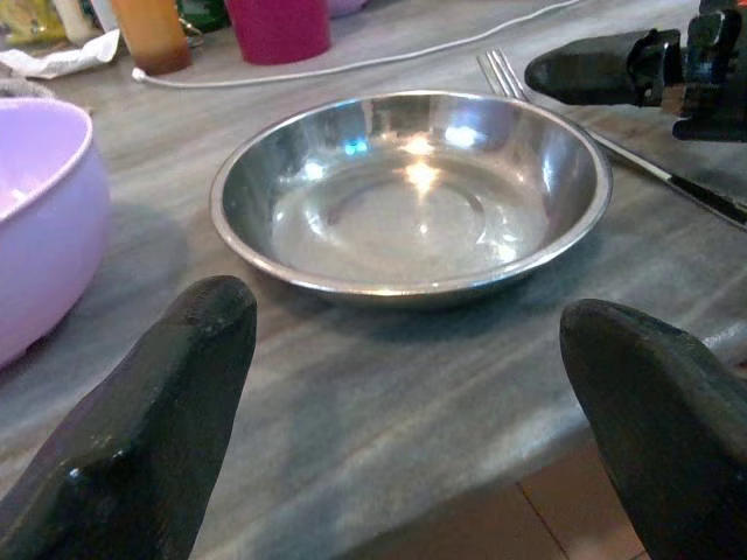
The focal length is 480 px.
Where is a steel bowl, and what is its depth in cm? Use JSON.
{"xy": [411, 197], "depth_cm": 22.0}
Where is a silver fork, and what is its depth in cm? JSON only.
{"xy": [498, 72], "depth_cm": 32.8}
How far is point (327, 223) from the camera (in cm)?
21.1
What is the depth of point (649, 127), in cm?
24.6
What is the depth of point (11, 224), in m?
0.125
